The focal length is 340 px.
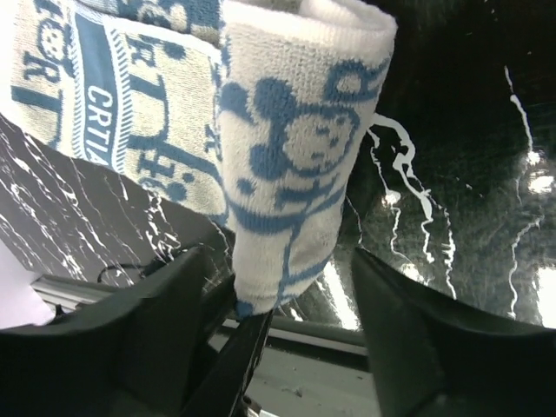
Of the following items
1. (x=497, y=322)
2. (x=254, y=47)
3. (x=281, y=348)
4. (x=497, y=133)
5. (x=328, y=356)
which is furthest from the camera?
(x=281, y=348)

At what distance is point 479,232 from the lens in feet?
0.494

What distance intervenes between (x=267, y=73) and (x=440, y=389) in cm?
8.7

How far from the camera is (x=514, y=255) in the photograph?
5.83 inches

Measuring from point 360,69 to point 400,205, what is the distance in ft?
0.284

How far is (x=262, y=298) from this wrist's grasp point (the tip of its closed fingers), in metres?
0.023

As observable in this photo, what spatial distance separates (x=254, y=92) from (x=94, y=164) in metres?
0.247

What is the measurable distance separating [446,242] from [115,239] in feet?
1.032

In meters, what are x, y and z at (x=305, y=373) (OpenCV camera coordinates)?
(0.021, 0.142, 0.298)

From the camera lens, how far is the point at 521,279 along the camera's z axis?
0.499ft

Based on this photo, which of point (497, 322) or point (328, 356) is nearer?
point (497, 322)

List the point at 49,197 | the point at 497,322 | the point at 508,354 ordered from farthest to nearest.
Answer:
the point at 49,197, the point at 497,322, the point at 508,354

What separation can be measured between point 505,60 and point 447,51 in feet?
0.061

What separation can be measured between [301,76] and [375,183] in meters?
0.085

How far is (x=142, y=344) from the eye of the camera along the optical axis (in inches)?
3.27

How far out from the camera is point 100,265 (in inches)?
16.42

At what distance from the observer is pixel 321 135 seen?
0.107 m

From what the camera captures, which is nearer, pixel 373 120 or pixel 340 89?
pixel 340 89

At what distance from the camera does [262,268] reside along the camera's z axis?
0.464 ft

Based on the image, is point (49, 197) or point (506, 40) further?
point (49, 197)

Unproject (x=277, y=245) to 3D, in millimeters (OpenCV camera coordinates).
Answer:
(-2, 13, 132)

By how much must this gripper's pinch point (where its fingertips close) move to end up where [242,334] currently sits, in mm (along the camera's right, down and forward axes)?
(-17, 39, 15)

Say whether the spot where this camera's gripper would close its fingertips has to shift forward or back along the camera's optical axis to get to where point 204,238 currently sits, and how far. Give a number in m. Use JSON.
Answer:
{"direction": "forward", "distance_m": 0.116}

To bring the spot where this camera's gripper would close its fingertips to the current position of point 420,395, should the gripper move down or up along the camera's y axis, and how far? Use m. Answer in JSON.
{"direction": "down", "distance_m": 0.023}

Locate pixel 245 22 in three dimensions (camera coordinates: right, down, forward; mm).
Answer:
(-10, -51, 90)

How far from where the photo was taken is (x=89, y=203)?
1.110 ft

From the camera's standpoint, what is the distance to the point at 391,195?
0.535 feet
